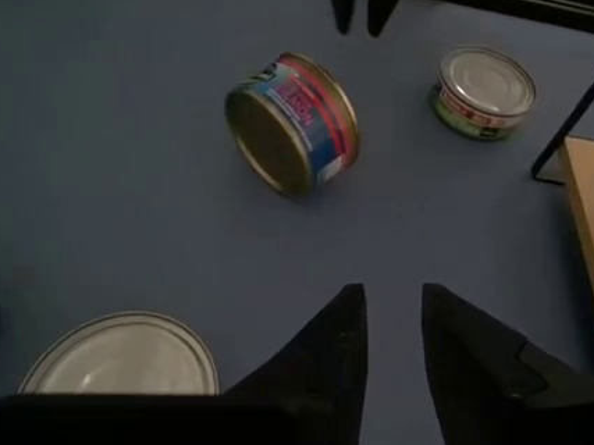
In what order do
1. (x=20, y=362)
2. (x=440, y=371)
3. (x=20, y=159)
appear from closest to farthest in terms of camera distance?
1. (x=440, y=371)
2. (x=20, y=362)
3. (x=20, y=159)

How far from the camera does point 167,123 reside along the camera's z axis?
351mm

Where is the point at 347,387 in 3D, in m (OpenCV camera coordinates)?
(0.008, 0.026, 0.071)

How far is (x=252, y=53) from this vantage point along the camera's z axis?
1.328 feet

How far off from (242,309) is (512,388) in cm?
22.7

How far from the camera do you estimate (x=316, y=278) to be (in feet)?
0.952

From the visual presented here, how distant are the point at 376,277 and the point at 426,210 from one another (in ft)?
0.231

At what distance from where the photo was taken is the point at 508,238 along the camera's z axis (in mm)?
320

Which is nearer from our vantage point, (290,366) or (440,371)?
(290,366)

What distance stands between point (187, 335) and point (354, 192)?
0.519 ft

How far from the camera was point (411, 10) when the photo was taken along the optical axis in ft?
1.534

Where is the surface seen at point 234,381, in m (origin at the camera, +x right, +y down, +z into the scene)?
(-0.033, 0.087, 0.252)

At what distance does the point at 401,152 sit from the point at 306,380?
12.43 inches

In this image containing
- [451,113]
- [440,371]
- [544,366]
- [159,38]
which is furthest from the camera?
[159,38]

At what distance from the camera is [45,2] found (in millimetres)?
415

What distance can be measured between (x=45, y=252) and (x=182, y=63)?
189 mm

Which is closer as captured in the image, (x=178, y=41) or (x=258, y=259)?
(x=258, y=259)

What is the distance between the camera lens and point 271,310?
276 mm

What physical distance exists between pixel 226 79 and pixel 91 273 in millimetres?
189

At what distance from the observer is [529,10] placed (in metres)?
0.474

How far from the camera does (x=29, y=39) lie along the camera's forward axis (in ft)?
1.269

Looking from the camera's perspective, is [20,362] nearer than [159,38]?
Yes

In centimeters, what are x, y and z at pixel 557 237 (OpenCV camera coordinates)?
(19.6, 1.1, 32.4)
